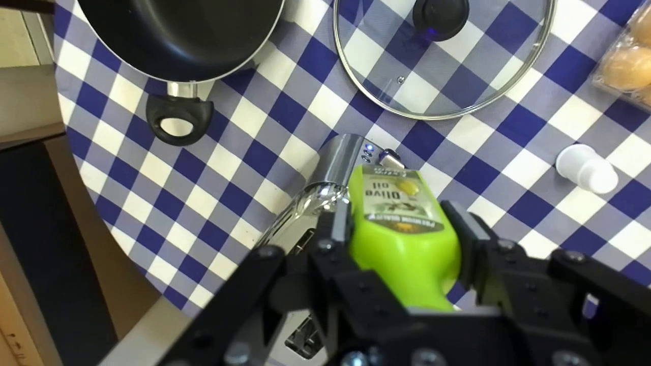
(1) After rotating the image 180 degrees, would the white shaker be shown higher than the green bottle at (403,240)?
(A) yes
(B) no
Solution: (B)
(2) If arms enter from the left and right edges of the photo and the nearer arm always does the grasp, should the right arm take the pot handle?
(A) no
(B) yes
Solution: (A)
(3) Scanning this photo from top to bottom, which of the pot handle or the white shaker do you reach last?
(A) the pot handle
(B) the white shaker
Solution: (B)
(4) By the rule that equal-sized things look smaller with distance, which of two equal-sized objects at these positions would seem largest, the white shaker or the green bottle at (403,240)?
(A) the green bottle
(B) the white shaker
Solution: (A)
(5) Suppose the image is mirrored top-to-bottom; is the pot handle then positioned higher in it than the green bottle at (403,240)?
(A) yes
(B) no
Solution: (B)
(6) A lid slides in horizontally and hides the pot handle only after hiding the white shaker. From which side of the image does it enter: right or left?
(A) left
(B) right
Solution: (B)
